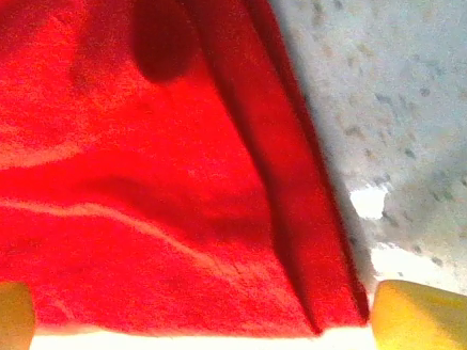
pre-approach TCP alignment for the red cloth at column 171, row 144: Left: 0 in / up: 1 in
